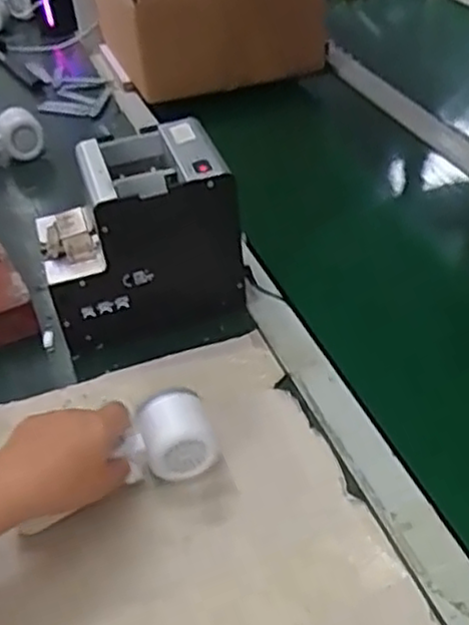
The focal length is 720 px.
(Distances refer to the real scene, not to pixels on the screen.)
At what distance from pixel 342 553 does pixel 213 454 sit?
0.414 feet

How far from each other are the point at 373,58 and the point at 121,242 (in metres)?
1.119

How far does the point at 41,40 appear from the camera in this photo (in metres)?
1.435

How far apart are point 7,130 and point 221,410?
0.591 meters

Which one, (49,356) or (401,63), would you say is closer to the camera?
(49,356)

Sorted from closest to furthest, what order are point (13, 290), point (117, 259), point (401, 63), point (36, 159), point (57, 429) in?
1. point (57, 429)
2. point (117, 259)
3. point (13, 290)
4. point (36, 159)
5. point (401, 63)

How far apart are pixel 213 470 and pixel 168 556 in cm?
8.0

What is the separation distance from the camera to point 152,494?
0.540 meters

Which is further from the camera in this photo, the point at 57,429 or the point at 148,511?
the point at 148,511

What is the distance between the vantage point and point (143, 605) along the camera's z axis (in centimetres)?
47.2

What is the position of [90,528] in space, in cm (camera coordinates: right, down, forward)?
(-10.9, 16.3, 52.2)

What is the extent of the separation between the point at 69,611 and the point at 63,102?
0.935 meters

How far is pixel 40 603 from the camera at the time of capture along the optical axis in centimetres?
47.6

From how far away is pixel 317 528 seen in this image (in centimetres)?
50.2

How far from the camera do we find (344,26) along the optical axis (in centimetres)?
158.3

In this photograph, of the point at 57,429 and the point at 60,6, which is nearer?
the point at 57,429

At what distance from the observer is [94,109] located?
1.155 metres

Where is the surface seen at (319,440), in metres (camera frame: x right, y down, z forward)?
(0.069, 0.105, 0.571)

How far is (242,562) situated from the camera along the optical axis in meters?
0.491

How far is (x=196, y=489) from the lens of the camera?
541 millimetres

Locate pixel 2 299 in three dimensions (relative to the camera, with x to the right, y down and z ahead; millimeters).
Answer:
(-230, -10, 716)

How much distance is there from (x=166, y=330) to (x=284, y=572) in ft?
0.984

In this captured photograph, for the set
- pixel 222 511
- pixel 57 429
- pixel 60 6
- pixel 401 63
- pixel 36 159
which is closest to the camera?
pixel 57 429
